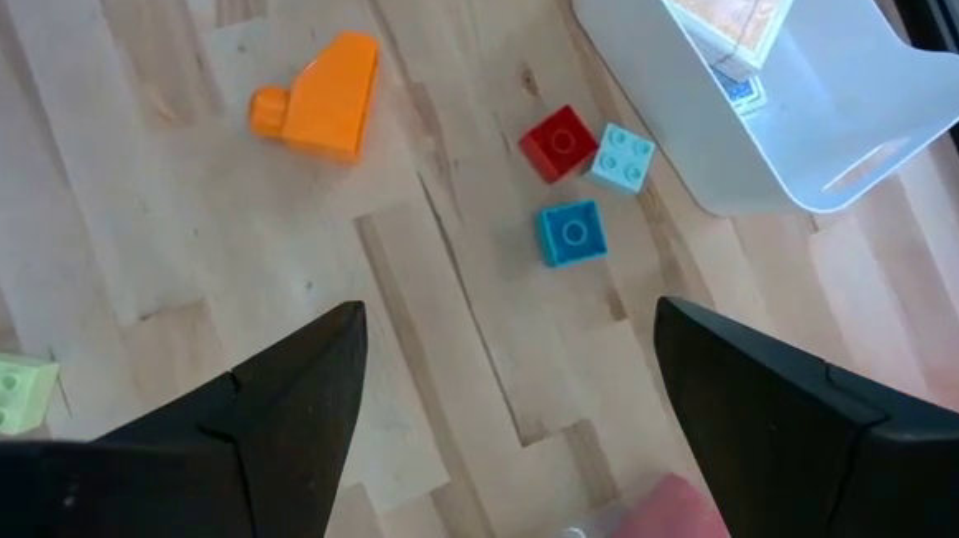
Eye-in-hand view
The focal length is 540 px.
### Which of the blue brick located at x=571, y=240 or the green brick located at x=4, y=386 would come nearer the other if slid leftward in the camera's view?
the blue brick

### If detections are sorted by top-left-origin y in descending order, which comes first, the green brick located at x=4, y=386 or the orange brick located at x=312, y=116?
the green brick

### Is the list [the blue brick located at x=571, y=240, the green brick located at x=4, y=386] already sorted by image x from largest to smallest, with x growing rightward?
yes

### Sideways bump of the orange brick located at x=312, y=116 with the gripper: trailing edge is left or right, camera view?
right

